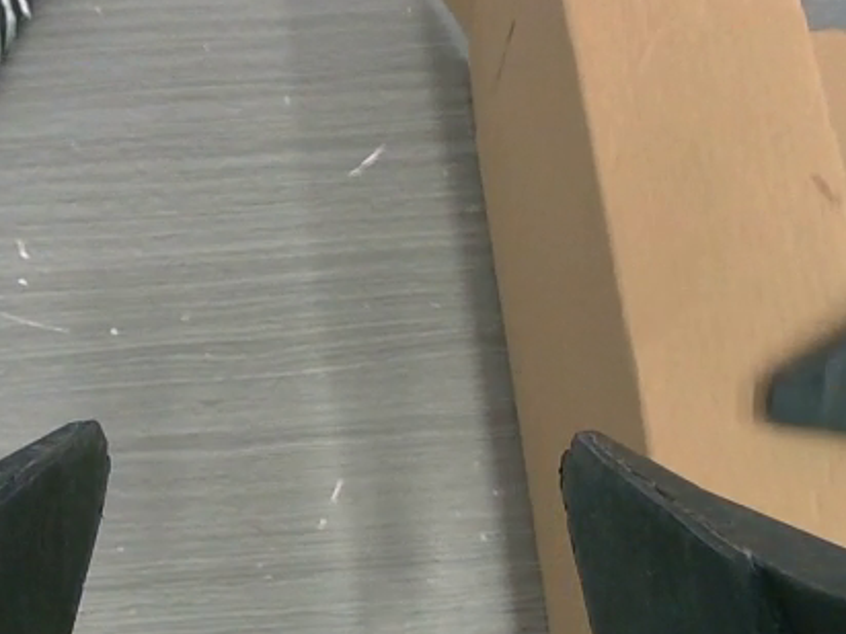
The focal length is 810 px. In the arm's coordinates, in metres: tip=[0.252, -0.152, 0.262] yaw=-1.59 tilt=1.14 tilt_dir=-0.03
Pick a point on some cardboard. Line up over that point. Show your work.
Cardboard: pixel (713, 181)
Where the gripper would land: (316, 510)
Offset right in the image: about 0.104 m
Offset up in the image: about 0.076 m
Image right, in the arm's axes = (cos(yaw), sin(yaw)) = (cos(-1.59), sin(-1.59)) = (-0.019, -1.000)
Image up, in the arm's axes = (-sin(yaw), cos(yaw)) = (1.000, -0.019)
Move = offset right * image right + offset up * image up = 0.104 * (-0.019, -1.000) + 0.076 * (1.000, -0.019) = (0.074, -0.105) m
Target = tip + move = (0.252, -0.152) + (0.074, -0.105) = (0.326, -0.257) m
Distance to move = sqrt(0.074^2 + (-0.105)^2) = 0.128 m
Lined up before the move (within 0.02 m)? 0.128 >= 0.02, so no
